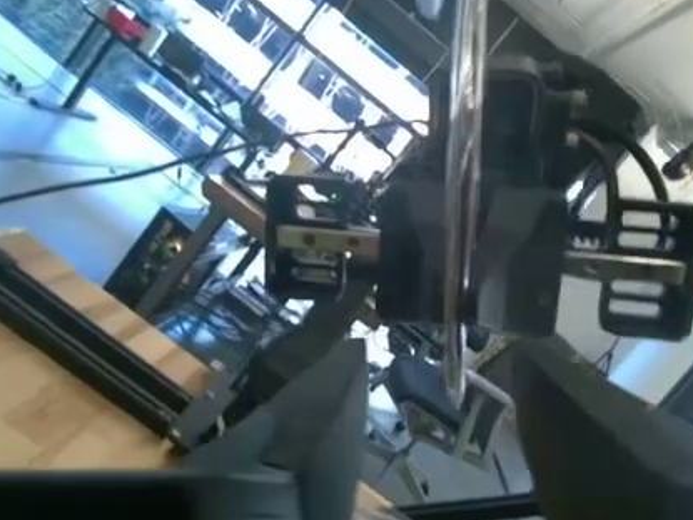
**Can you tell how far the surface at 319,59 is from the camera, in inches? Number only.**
167.7

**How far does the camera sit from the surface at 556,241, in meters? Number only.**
0.200

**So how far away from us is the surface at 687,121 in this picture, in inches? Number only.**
159.3

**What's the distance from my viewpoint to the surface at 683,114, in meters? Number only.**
3.983

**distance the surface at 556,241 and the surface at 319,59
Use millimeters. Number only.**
4355

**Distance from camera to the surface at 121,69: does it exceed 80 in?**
yes

